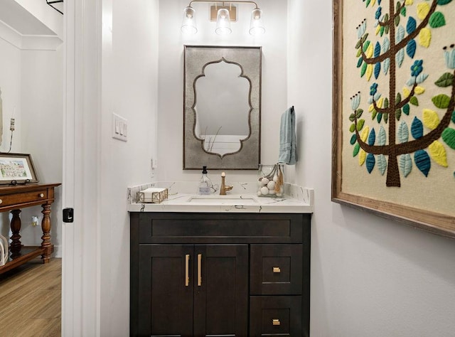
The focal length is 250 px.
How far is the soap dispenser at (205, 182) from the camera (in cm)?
205.9
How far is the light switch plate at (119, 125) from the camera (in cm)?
130.6
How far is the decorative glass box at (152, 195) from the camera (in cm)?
151.9
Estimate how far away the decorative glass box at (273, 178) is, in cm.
192.4
